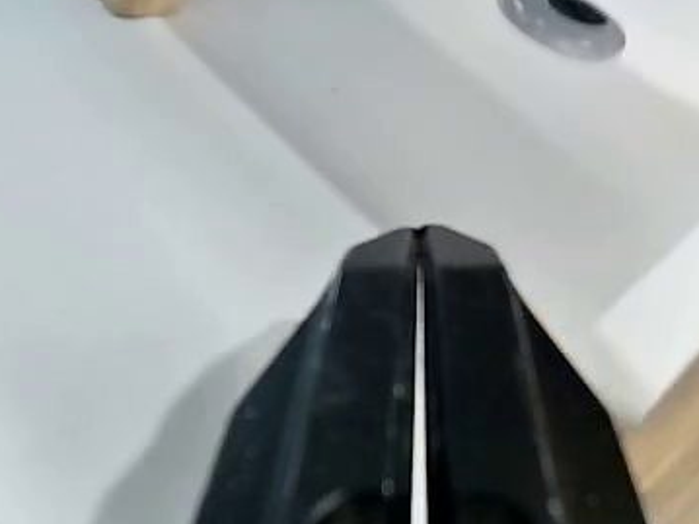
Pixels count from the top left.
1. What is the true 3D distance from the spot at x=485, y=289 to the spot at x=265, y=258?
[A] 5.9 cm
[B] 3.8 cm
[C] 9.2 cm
[A] 5.9 cm
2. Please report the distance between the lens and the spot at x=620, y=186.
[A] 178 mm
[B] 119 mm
[A] 178 mm
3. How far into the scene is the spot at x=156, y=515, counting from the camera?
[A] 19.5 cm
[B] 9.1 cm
[B] 9.1 cm
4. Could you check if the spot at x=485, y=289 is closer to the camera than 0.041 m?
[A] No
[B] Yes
[A] No
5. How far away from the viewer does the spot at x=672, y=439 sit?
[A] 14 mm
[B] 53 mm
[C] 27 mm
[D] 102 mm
[D] 102 mm
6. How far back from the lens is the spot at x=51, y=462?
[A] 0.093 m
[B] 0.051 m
[A] 0.093 m
